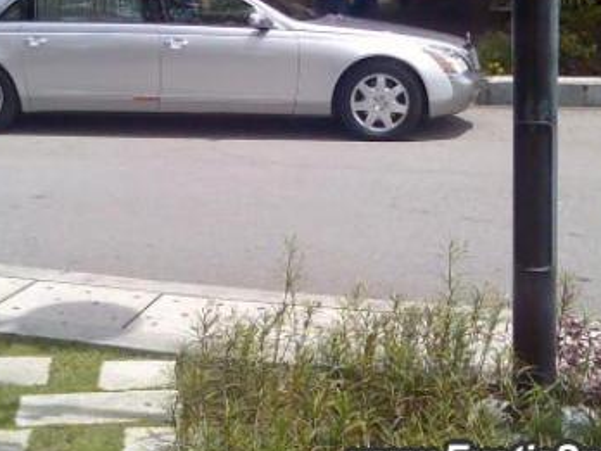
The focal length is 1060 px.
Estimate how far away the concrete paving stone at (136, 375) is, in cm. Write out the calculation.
Endpoints: (98, 375), (174, 375)
Real size ≈ 29.8 cm
Size in the image = 174 − 98 = 76 px
Distance = focal length × real size / size in the image = 1060 × 29.8 / 76 = 415.6 cm
